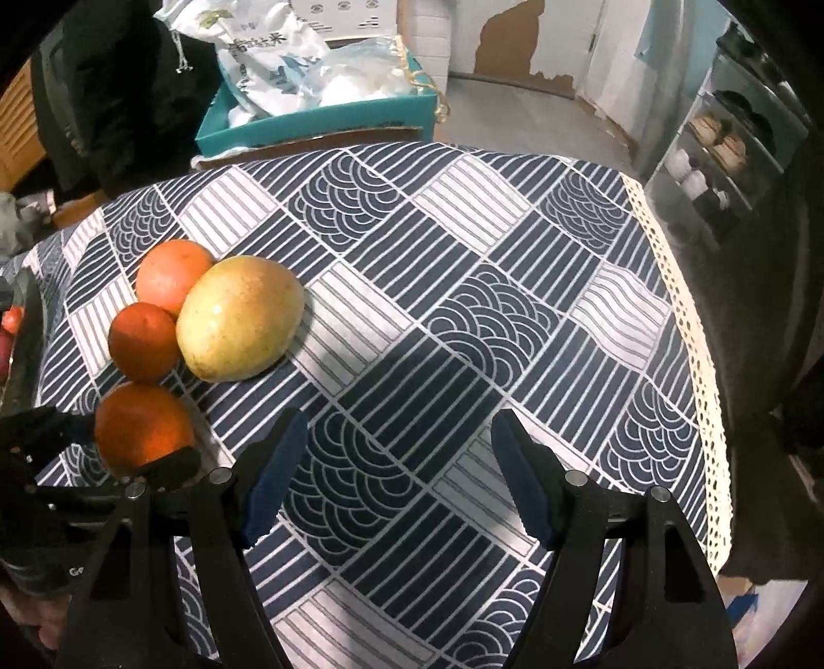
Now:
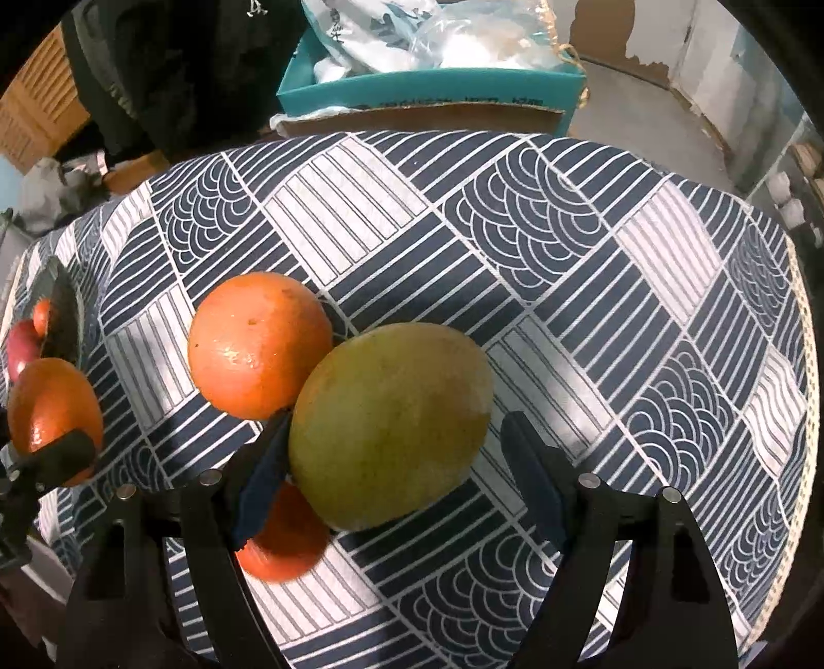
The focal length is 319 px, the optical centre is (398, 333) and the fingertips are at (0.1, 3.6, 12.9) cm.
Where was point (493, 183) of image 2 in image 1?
[320, 183]
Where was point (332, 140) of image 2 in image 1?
[223, 171]
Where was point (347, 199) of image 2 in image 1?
[229, 207]
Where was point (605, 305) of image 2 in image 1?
[402, 247]
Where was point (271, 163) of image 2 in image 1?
[185, 189]
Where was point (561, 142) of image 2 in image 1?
[375, 147]
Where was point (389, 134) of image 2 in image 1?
[257, 162]
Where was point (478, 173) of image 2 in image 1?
[309, 178]
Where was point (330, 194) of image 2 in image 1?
[219, 205]
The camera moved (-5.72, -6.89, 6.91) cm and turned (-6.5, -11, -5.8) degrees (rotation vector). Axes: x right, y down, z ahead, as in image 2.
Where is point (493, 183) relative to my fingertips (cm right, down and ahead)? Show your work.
Match in image 1: (320, 183)
Lens distortion: too large to triangulate
Estimated depth ≈ 15.4 cm
Right of the camera ≈ 5.2 cm
Down from the camera ≈ -8.1 cm
Offset = (right, down, depth) - fingertips = (5.2, -8.1, 15.4) - (0.1, 3.6, 12.9) = (5.1, -11.7, 2.5) cm
Is that point where the fingertips would close? no
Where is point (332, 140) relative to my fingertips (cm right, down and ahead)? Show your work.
Match in image 1: (223, 171)
Lens distortion: too large to triangulate
Estimated depth ≈ 16.8 cm
Right of the camera ≈ -4.0 cm
Down from the camera ≈ -11.9 cm
Offset = (right, down, depth) - fingertips = (-4.0, -11.9, 16.8) - (0.1, 3.6, 12.9) = (-4.1, -15.5, 3.9) cm
Is that point where the fingertips would close? no
